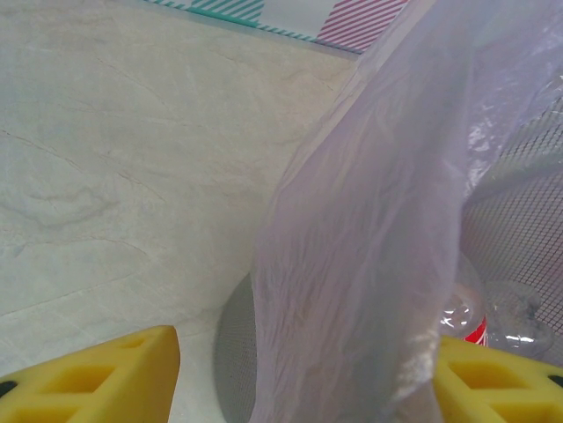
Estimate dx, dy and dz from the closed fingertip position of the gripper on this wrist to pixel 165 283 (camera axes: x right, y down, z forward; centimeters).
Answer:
(-10.1, 2.9, 22.0)

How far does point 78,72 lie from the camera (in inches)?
13.50

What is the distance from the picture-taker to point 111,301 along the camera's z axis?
0.293 metres

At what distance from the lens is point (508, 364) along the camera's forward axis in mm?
67

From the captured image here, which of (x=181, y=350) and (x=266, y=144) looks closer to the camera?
(x=181, y=350)

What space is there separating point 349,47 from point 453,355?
517 mm

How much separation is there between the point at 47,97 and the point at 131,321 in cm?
22.5

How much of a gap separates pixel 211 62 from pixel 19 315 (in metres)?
0.315

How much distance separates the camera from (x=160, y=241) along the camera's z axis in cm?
32.2

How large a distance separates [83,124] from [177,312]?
200mm

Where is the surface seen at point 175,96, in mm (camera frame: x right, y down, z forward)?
(-109, -126, 372)

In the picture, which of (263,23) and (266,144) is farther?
(263,23)

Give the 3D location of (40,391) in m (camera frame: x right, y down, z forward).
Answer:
(-0.042, 0.032, 0.061)

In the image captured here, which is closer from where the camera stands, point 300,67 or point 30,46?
point 30,46

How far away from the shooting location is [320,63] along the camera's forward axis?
1.517ft

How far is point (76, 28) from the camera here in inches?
14.02

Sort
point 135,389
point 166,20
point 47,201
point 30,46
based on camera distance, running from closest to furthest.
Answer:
point 135,389 → point 47,201 → point 30,46 → point 166,20

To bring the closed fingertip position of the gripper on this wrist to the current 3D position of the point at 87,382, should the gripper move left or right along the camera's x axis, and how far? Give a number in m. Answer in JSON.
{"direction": "left", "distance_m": 0.040}

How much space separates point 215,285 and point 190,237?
0.169 ft

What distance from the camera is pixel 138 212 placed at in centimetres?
32.3

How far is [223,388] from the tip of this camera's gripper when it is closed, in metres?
0.245

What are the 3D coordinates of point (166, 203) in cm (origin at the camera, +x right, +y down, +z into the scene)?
(-10.6, -0.9, 33.5)

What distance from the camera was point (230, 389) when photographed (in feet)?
0.993

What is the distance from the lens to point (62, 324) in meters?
0.276

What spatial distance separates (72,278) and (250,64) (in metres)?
0.304

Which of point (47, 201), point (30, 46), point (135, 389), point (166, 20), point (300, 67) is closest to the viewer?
point (135, 389)

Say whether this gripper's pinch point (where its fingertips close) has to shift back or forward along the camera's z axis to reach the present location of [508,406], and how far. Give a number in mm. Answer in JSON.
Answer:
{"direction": "back", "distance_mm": 36}
